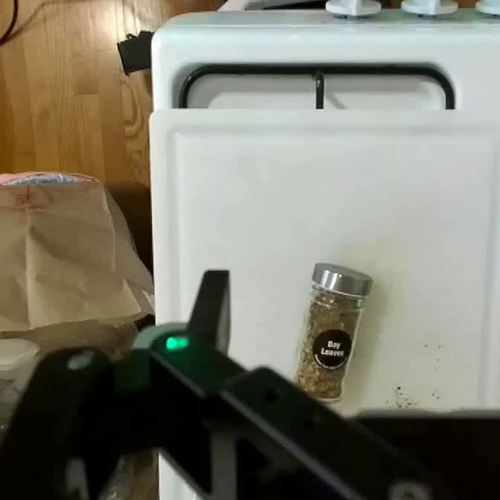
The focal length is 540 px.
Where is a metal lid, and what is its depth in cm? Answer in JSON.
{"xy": [338, 278], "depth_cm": 39.2}
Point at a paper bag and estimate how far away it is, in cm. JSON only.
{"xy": [28, 265], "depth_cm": 60.2}
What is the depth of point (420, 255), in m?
0.44
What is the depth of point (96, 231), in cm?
72.4
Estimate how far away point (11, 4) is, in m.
1.28
